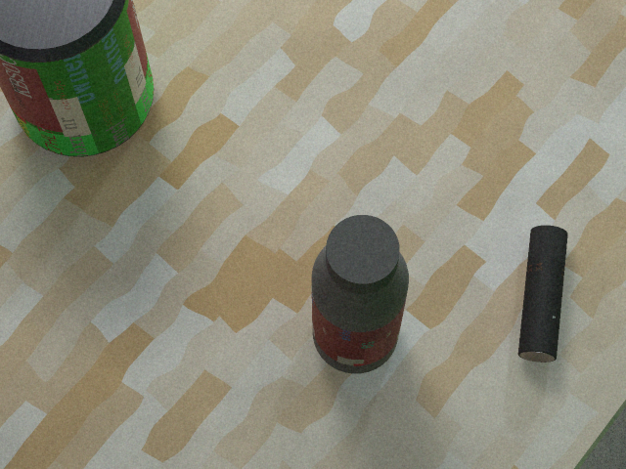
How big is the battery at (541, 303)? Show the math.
Actual span ≈ 6.7 cm
Edges: (536, 360), (549, 225)
Span in the image = √((549 - 536)² + (360 - 225)²) = 136 px
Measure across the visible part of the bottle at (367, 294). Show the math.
Actual span ≈ 4.0 cm
Edges: (312, 294), (406, 294)
Span in the image = 406 - 312 = 94 px
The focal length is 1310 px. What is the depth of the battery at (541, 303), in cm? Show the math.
Distance from the camera = focal length · actual span / span in the image = 1310 · 6.7 / 136 = 64.5 cm
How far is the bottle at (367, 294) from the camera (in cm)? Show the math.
Distance from the camera = focal length · actual span / span in the image = 1310 · 4.0 / 94 = 55.7 cm
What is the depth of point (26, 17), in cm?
58.1
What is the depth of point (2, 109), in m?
0.687
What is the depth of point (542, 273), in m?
0.634
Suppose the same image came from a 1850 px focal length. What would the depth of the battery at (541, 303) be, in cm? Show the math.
Distance from the camera = focal length · actual span / span in the image = 1850 · 6.7 / 136 = 91.1 cm
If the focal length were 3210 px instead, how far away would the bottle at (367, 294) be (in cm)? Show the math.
Distance from the camera = focal length · actual span / span in the image = 3210 · 4.0 / 94 = 136.6 cm
